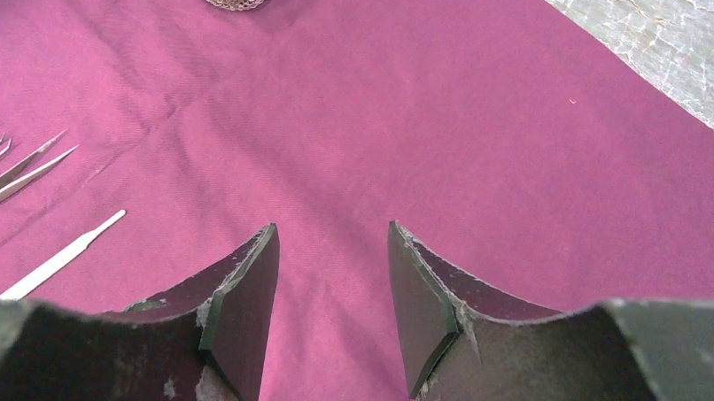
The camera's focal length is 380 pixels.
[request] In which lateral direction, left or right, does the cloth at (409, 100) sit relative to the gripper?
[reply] Right.
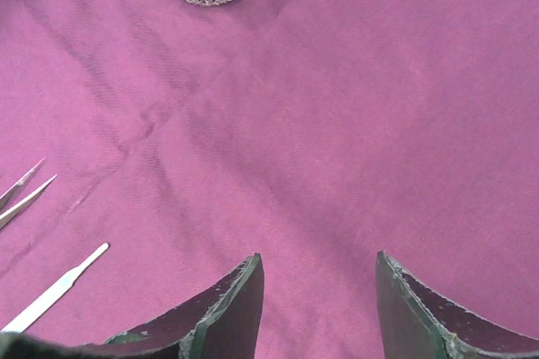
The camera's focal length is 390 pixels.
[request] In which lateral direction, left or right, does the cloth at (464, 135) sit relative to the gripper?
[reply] Right.
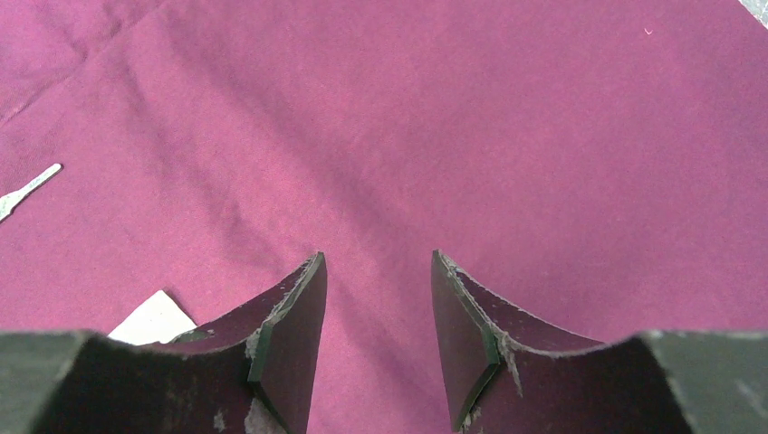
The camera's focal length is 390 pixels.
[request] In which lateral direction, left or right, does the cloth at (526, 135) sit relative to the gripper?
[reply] Right.
